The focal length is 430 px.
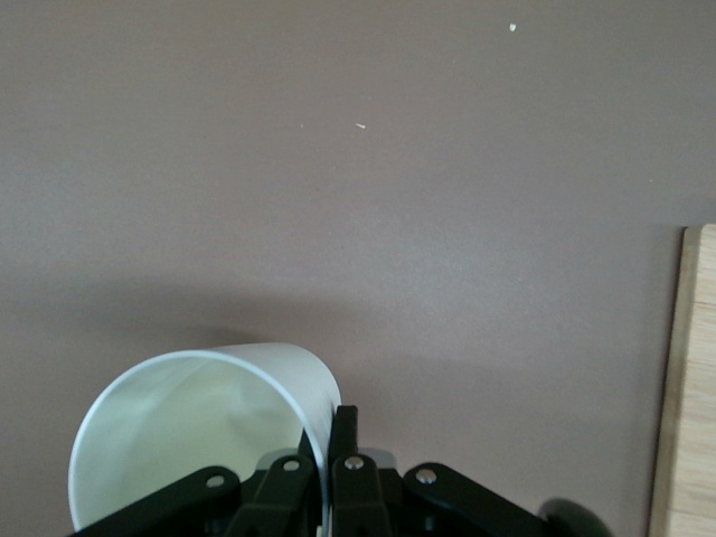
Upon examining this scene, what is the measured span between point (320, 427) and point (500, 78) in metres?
0.262

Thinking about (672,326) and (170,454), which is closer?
(170,454)

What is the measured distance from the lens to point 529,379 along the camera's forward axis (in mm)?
282

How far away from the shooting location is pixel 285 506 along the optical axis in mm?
95

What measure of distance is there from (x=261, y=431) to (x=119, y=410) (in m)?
0.078

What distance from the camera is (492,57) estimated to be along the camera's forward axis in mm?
294

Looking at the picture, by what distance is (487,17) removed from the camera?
29.6 centimetres

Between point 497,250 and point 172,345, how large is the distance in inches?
8.67

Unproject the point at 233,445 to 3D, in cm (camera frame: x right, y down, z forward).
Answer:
(-6.1, 8.5, 20.8)

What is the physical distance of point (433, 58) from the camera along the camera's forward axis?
0.961 feet

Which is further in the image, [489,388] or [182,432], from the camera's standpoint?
[489,388]

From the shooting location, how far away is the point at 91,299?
0.277 m

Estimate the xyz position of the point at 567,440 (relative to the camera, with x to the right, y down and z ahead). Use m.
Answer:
(0.135, 0.111, 0.280)

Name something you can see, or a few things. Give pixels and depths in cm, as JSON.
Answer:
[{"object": "cup", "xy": [190, 430], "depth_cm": 19.4}]

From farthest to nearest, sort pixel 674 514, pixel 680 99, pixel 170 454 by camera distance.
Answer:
pixel 680 99, pixel 674 514, pixel 170 454

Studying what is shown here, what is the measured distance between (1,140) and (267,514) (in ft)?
1.045

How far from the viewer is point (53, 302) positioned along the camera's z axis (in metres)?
0.276

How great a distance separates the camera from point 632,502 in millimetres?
278
